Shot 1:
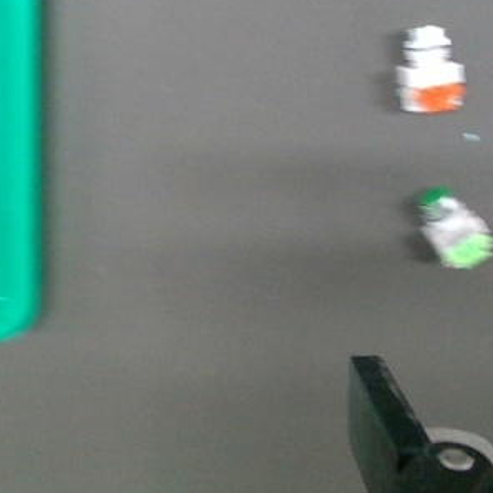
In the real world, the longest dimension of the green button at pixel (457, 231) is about 7.3 cm.
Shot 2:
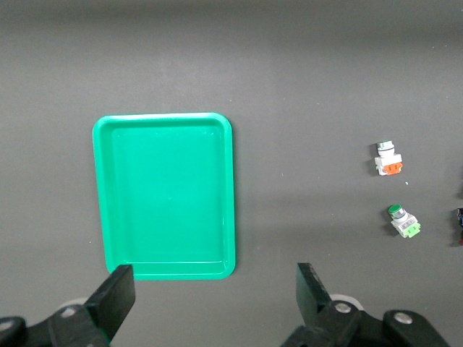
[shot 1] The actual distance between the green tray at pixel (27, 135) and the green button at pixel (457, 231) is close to 34.2 cm.
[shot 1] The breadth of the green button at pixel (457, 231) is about 4.3 cm.
